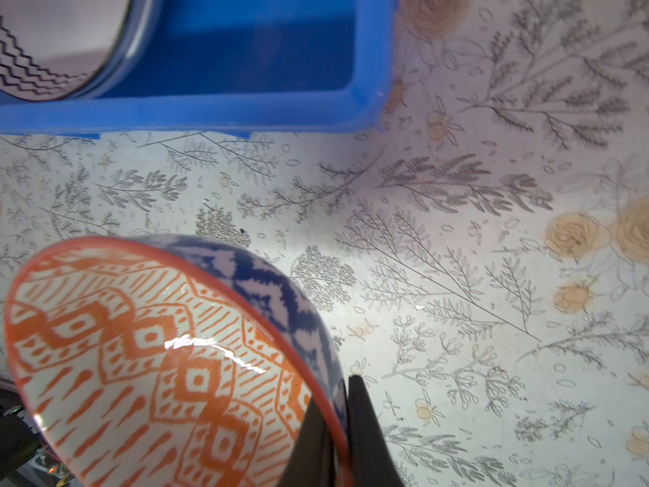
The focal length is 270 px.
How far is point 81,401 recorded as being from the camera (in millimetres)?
113

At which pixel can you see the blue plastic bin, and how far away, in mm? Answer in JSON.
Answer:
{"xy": [208, 114], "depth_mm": 116}

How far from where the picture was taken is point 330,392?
71 mm

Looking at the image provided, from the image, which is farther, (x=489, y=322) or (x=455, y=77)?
(x=489, y=322)

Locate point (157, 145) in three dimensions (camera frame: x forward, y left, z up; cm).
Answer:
(25.1, 14.7, 8.1)

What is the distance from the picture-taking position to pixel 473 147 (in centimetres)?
17.1

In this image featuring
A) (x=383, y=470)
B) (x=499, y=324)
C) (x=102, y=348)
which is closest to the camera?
(x=383, y=470)

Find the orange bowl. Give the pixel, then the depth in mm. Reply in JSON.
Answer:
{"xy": [157, 362], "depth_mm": 131}

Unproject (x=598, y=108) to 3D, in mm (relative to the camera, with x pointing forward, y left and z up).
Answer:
(147, -159, 73)

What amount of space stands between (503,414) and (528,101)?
0.675 feet

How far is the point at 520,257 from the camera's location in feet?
0.57

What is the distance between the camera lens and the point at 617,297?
162mm

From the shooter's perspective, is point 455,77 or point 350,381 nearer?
point 350,381

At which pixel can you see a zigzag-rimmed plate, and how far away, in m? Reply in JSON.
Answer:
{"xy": [19, 55], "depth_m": 0.228}

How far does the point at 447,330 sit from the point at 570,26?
190 millimetres

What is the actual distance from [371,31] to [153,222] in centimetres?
25.8

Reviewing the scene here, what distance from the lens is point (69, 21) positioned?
22.3cm

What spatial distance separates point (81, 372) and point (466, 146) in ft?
0.73

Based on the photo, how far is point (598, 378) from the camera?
6.86 inches

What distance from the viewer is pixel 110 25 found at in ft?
0.70
